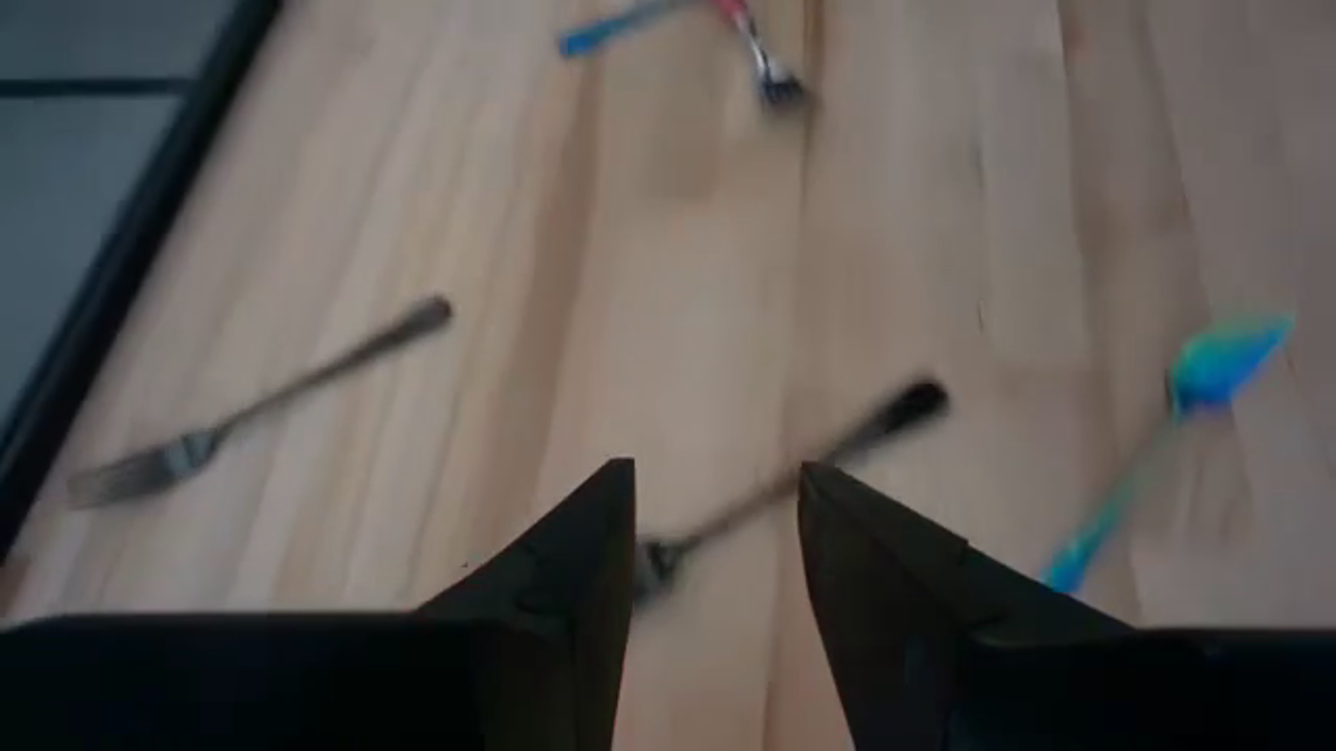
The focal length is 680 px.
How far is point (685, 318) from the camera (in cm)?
34.0
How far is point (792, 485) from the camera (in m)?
0.298
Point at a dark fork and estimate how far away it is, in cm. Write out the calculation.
Pixel: (170, 462)
Endpoints: (78, 504), (452, 314)
Apparent size = sqrt((452 - 78)^2 + (504 - 314)^2) = 419 px
Physical size ≈ 21.7 cm
Distance from the camera = focal length * physical size / apparent size = 680 * 21.7 / 419 = 35.2 cm
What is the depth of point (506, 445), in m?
0.326
